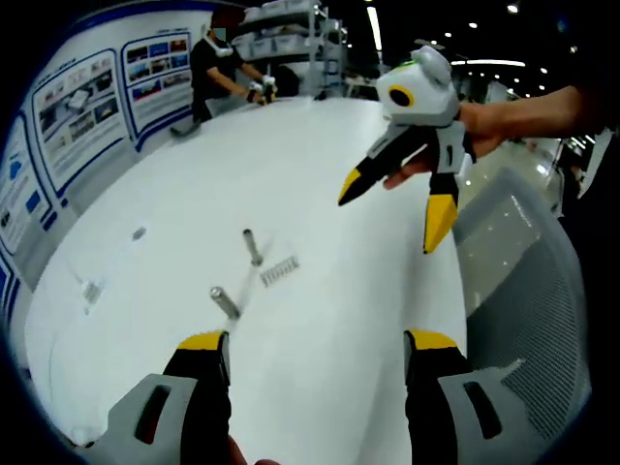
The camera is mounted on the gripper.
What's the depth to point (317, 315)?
0.219 metres.
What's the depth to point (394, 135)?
0.201 metres.
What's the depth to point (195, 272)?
0.259 metres.
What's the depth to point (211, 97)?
1.032 metres.
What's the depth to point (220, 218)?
0.339 metres.
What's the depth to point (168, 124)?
1.579 metres.
